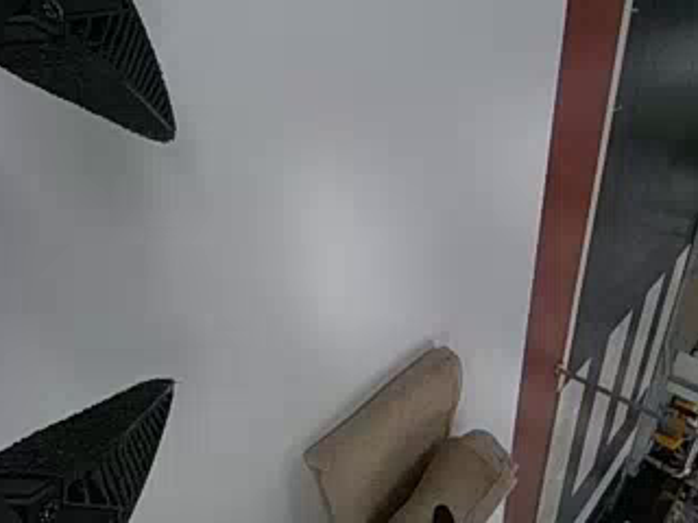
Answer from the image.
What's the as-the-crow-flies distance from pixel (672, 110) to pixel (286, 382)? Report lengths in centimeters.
approx 417.1 centimeters
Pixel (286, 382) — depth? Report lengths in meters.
It's roughly 0.342 meters from the lens.
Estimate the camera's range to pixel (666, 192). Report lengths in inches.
Roughly 157.6 inches.
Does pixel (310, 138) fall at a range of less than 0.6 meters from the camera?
Yes
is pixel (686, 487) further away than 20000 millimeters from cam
No
